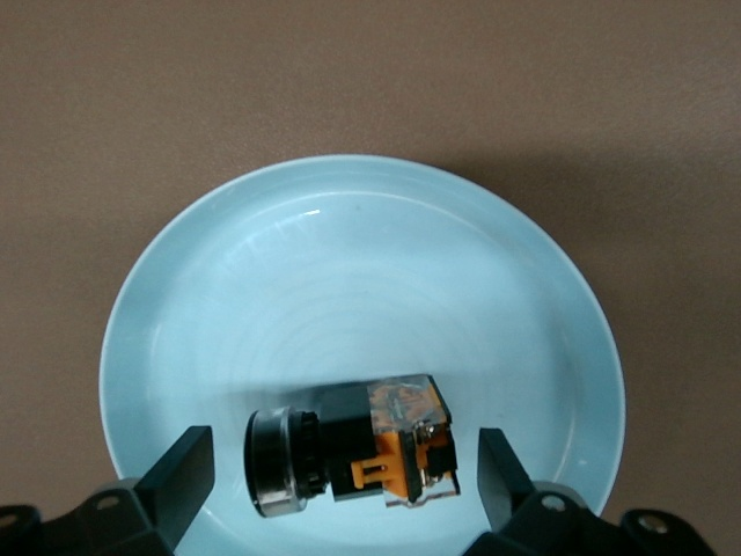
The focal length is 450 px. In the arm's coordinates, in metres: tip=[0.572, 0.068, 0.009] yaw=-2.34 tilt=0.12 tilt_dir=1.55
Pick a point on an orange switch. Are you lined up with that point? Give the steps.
Orange switch: pixel (359, 445)
Where the gripper would land: (346, 452)
Gap right in the image ≈ 0.008 m
Gap up in the image ≈ 0.015 m
Image right, in the arm's axes = (cos(yaw), sin(yaw)) = (cos(-2.34), sin(-2.34)) = (-0.696, -0.718)
Image up, in the arm's axes = (-sin(yaw), cos(yaw)) = (0.718, -0.696)
Move = gap right · image right + gap up · image up = 0.008 · (-0.696, -0.718) + 0.015 · (0.718, -0.696) = (0.005, -0.016) m
New position = tip + move = (0.572, 0.068) + (0.005, -0.016) = (0.577, 0.052) m
Length of the move = √(0.005² + (-0.016)²) = 0.017 m
Lined up (within 0.02 m)? 0.017 < 0.02, so yes
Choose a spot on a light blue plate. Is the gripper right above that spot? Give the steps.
Light blue plate: pixel (346, 254)
Where the gripper would land: (346, 452)
Gap right in the image ≈ 0.003 m
Gap up in the image ≈ 0.072 m
Image right, in the arm's axes = (cos(yaw), sin(yaw)) = (cos(-2.34), sin(-2.34)) = (-0.696, -0.718)
Image up, in the arm's axes = (-sin(yaw), cos(yaw)) = (0.718, -0.696)
Move = gap right · image right + gap up · image up = 0.003 · (-0.696, -0.718) + 0.072 · (0.718, -0.696) = (0.050, -0.052) m
New position = tip + move = (0.572, 0.068) + (0.050, -0.052) = (0.622, 0.016) m
Length of the move = √(0.050² + (-0.052)²) = 0.072 m
Lined up (within 0.02 m)? 0.072 ≥ 0.02, so no
